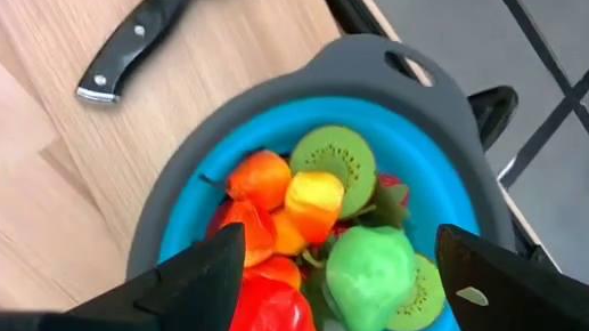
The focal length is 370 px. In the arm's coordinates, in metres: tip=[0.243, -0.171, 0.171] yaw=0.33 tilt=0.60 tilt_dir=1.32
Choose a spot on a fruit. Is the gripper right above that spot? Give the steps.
Fruit: pixel (313, 204)
Where the gripper would land: (275, 232)
Gap right in the image ≈ 0.015 m
Gap up in the image ≈ 0.013 m
Image right, in the arm's axes = (cos(yaw), sin(yaw)) = (cos(0.33), sin(0.33)) = (0.946, 0.324)
Image up, in the arm's axes = (-sin(yaw), cos(yaw)) = (-0.324, 0.946)
Move = gap right × image right + gap up × image up = 0.015 × (0.946, 0.324) + 0.013 × (-0.324, 0.946) = (0.010, 0.017) m
Target = tip + move = (0.243, -0.171) + (0.010, 0.017) = (0.253, -0.154) m
Length of the move = √(0.010² + 0.017²) = 0.01972 m
Lined up (within 0.02 m)? 0.01972 < 0.02, so yes
